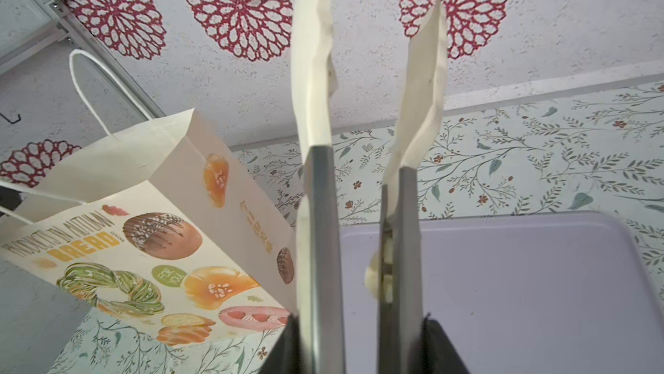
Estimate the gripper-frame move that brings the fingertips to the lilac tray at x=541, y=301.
0.194 meters to the right, 0.201 meters down, 0.180 meters forward.
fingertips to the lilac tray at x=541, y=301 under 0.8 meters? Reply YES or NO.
YES.
